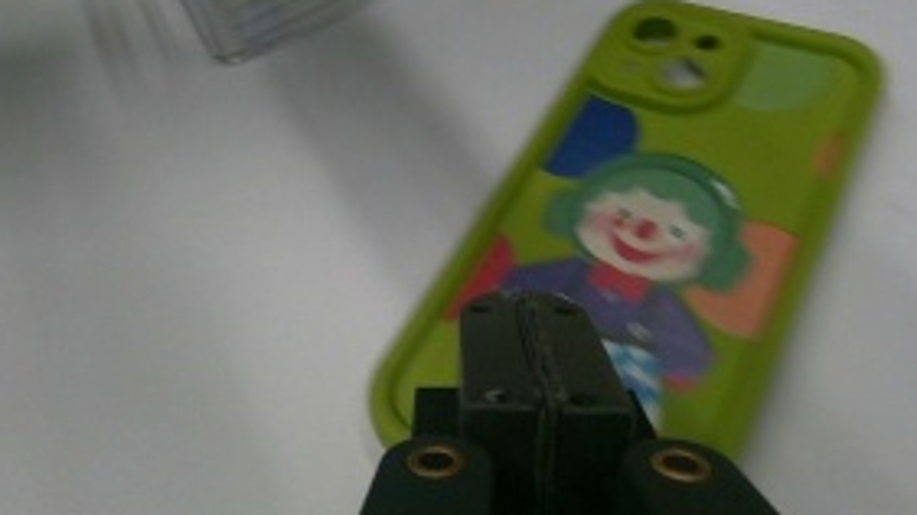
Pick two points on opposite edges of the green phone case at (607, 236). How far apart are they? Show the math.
Actual size ≈ 7.2 cm
Edges: (497, 193), (795, 310)
Size in pixels = √((795 − 497)² + (310 − 193)²) = 320 px
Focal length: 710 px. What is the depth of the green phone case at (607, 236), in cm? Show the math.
Depth = focal length × actual size / size in pixels = 710 × 7.2 / 320 = 16.0 cm
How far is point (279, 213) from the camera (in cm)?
20.4
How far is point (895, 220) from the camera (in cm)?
16.9
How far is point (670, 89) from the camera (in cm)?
18.6
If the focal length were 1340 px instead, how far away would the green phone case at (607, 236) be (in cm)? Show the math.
Depth = focal length × actual size / size in pixels = 1340 × 7.2 / 320 = 30.1 cm
